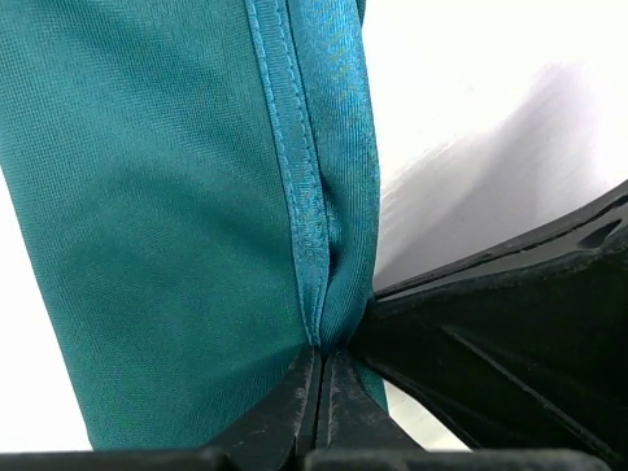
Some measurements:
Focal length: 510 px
Measured along the approach axis, the fingertips are short of the narrow teal-green cloth case located at <182, 129> by 2.5 cm.
Aligning the TCP with the narrow teal-green cloth case located at <182, 129> requires a shift to the left.
